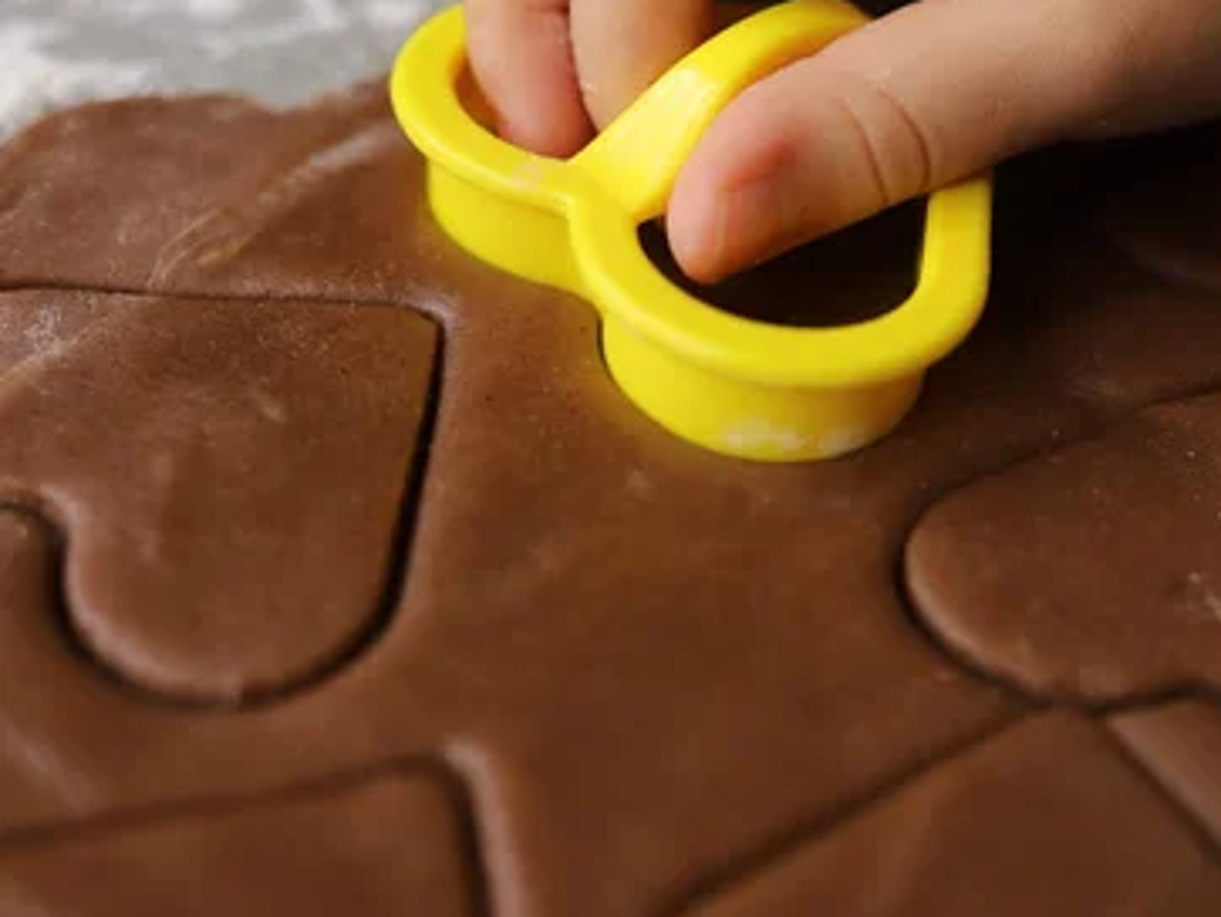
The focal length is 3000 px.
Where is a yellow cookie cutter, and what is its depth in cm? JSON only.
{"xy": [656, 311], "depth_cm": 29.5}
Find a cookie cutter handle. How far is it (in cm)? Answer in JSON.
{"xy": [703, 99], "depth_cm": 31.0}
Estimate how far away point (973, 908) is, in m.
0.266
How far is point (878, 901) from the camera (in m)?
0.266
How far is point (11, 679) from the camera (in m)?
0.277
